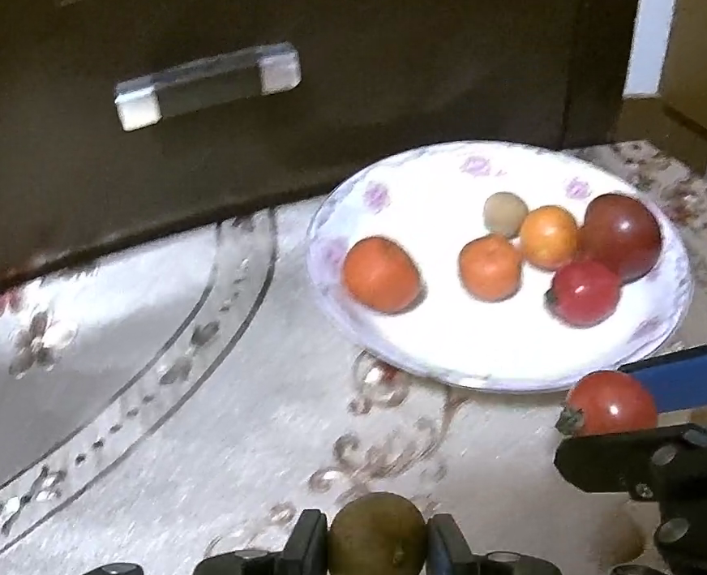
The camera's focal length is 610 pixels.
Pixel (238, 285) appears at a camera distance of 30.9 centimeters.
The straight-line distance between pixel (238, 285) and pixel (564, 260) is 16.4 centimeters.
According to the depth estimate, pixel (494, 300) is 27.4 centimeters from the camera.
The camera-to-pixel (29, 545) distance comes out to 20.2 centimeters.
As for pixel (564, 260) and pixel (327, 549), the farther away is pixel (564, 260).
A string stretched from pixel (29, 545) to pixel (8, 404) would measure 8.3 centimeters.
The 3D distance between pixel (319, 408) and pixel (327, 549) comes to 12.0 centimeters.
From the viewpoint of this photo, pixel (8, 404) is 25.8 centimeters away.
